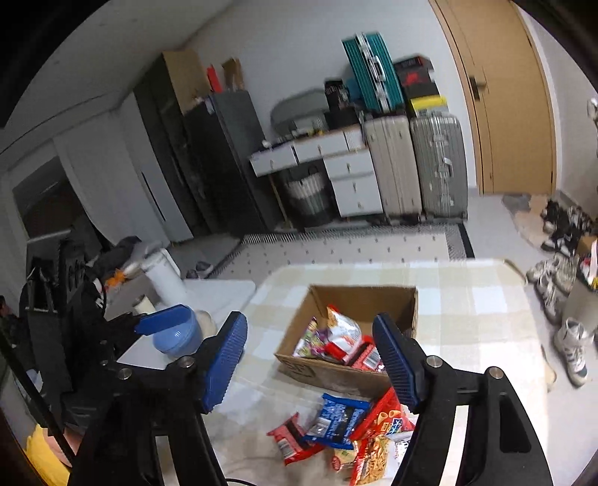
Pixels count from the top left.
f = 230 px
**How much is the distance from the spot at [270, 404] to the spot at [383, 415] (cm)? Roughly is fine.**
It's about 22 cm.

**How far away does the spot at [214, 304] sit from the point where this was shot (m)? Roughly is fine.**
Roughly 0.84 m from the viewpoint.

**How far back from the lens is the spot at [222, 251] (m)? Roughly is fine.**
That's 2.30 m.

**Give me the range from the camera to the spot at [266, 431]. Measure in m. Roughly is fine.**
It's about 0.30 m away.

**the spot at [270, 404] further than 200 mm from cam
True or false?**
true

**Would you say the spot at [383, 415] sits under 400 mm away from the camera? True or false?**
true

